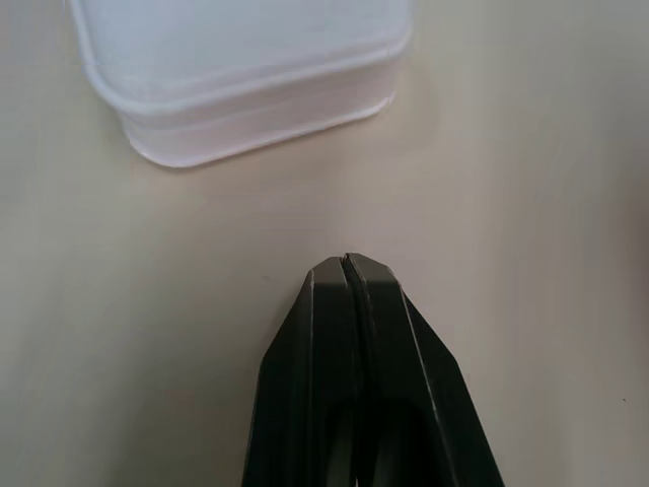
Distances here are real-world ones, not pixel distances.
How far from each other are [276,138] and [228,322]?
0.168 feet

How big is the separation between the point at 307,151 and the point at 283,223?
0.023m

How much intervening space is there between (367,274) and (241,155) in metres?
0.053

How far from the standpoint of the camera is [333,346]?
0.202 ft

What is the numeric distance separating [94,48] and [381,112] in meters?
0.076

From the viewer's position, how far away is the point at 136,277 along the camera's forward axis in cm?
9.6

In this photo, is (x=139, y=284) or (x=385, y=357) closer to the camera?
(x=385, y=357)

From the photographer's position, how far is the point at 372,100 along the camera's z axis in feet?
0.374

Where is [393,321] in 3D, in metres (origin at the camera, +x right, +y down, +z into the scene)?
(0.012, 0.013, 0.065)

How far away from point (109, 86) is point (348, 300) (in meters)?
0.072

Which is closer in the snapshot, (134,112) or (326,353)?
(326,353)

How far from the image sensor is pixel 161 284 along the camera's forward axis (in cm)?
9.5

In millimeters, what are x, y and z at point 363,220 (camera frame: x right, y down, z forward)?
(12, -6, 107)

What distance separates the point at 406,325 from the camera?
65mm

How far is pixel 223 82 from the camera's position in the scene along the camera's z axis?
0.298 feet

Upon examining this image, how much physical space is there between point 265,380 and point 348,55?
0.252ft

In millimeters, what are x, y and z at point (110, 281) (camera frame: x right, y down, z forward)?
(-50, 9, 95)

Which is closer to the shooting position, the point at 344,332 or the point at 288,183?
the point at 344,332

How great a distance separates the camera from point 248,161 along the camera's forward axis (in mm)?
108

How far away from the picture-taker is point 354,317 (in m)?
0.067

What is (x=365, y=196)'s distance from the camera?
110 mm
